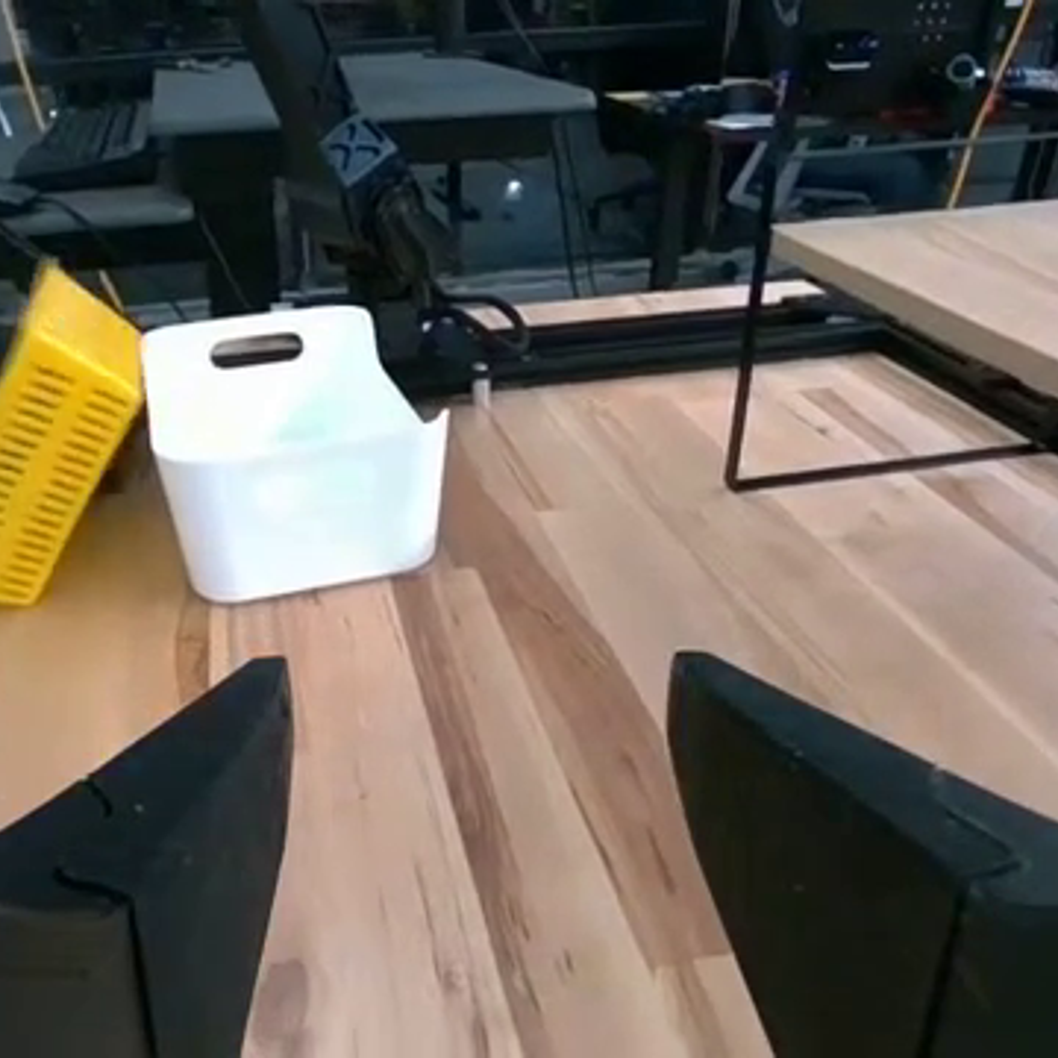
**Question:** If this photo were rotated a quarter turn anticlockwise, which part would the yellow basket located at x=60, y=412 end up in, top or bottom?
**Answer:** bottom

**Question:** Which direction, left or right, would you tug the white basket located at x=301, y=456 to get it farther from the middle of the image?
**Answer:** left

